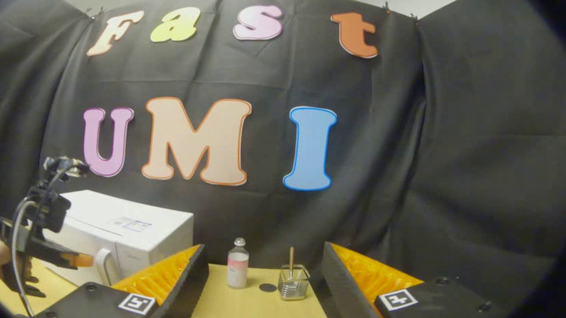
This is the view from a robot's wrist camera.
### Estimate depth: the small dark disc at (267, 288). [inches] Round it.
It's about 23 in away.

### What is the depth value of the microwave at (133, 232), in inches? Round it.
14 in from the camera.

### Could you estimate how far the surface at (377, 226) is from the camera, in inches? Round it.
Roughly 29 in.

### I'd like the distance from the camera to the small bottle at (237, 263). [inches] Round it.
The camera is 22 in from the small bottle at (237, 263).

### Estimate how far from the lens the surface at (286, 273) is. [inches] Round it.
About 22 in from the camera.

